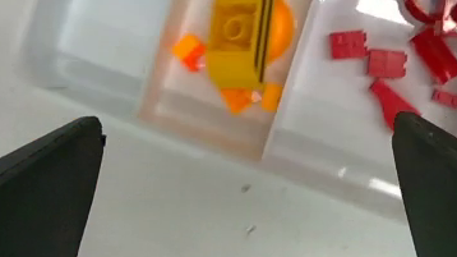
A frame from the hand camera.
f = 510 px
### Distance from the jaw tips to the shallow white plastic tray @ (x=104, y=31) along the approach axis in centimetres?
about 14.8 centimetres

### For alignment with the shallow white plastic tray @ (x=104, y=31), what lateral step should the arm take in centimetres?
left by 10.0 centimetres

